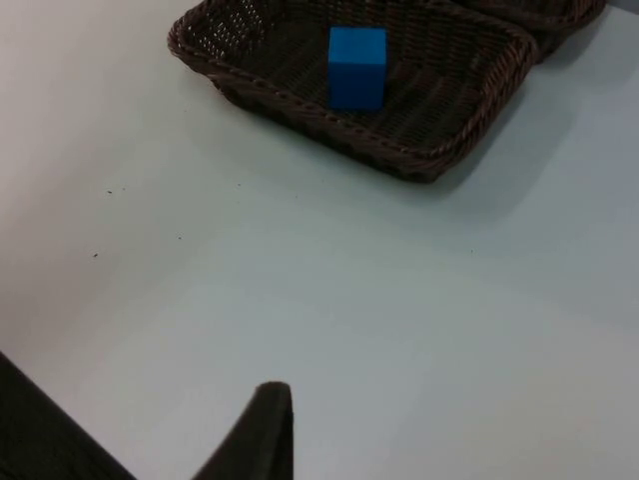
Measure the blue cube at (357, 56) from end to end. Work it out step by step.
Actual size ≈ 6.9 cm
Edge pixels: (357, 27), (357, 109)
Size in pixels = 109 - 27 = 82 px
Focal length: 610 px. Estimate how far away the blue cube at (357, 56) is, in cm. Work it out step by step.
Distance from the camera = focal length × actual size / size in pixels = 610 × 6.9 / 82 = 51.3 cm
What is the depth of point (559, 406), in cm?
39.6
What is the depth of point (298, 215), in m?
0.497
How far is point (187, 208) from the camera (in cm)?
50.4
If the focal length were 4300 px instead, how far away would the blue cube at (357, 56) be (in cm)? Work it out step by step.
Distance from the camera = focal length × actual size / size in pixels = 4300 × 6.9 / 82 = 361.8 cm
